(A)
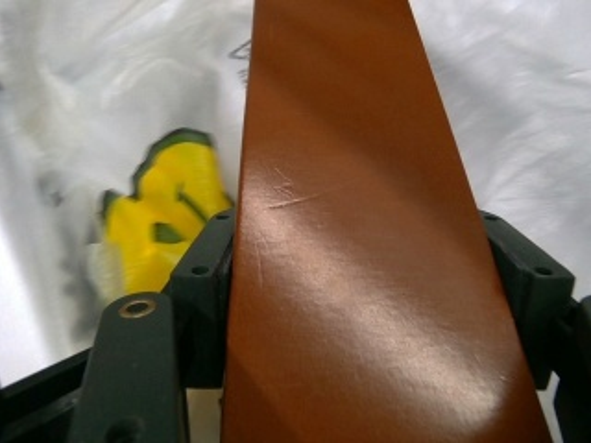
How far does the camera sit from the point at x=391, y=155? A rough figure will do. About 4 inches
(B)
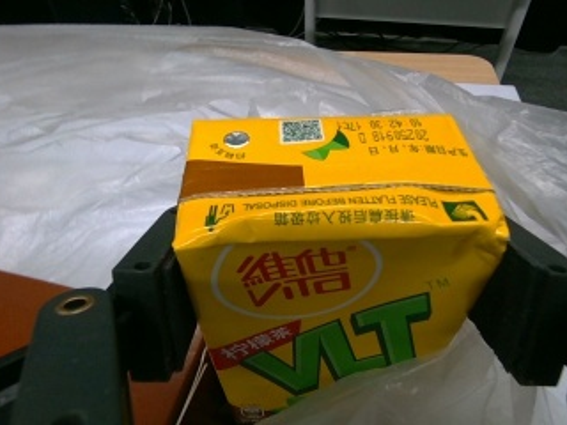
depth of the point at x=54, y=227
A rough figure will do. About 8 inches
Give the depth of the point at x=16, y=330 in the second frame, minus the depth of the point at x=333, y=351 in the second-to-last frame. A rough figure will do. 2 inches
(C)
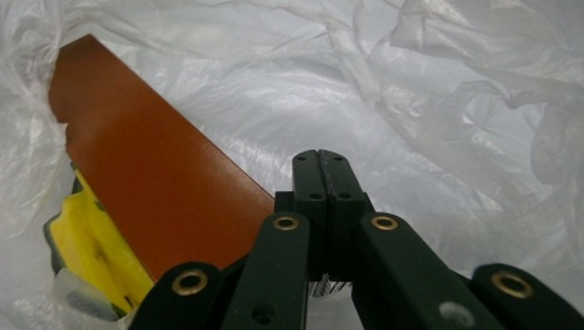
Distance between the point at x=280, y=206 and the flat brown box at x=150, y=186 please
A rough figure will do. About 2 inches
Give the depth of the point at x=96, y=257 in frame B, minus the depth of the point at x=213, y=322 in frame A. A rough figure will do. 5 inches
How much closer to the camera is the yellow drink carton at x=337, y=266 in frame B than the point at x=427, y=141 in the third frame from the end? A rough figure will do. 1 inch
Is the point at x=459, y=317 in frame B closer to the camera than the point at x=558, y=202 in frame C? Yes
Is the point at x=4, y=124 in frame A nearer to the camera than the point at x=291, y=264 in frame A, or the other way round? The point at x=291, y=264 in frame A
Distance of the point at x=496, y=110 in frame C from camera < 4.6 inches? No
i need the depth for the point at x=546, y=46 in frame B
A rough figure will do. About 66 inches
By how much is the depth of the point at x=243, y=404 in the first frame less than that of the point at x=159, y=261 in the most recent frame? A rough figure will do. 1 inch
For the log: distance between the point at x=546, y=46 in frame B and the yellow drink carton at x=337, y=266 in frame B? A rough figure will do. About 84 inches
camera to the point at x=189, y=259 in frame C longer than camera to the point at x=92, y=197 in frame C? No
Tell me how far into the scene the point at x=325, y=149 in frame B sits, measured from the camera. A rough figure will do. About 3 inches
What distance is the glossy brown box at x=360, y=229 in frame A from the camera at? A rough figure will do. About 3 inches
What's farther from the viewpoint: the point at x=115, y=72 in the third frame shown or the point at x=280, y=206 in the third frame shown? The point at x=115, y=72 in the third frame shown
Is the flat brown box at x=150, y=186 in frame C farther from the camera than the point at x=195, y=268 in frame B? Yes
